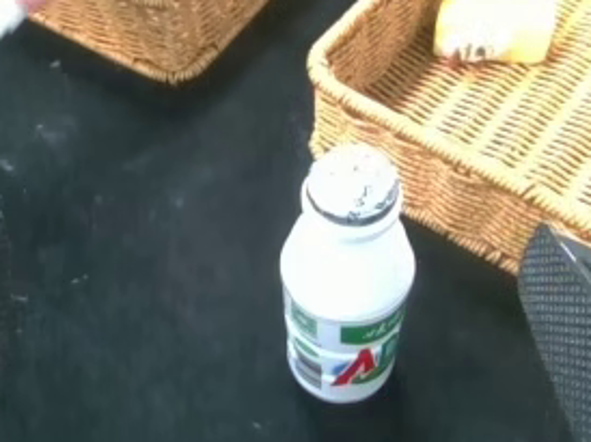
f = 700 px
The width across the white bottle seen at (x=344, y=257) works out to 4.9 cm.
